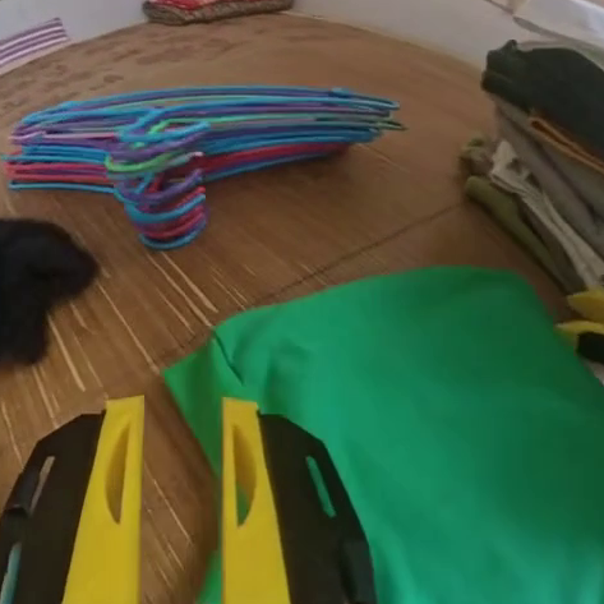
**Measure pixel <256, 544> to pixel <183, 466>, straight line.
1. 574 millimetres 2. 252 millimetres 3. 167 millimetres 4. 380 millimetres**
3

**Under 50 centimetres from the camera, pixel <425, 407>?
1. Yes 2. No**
1

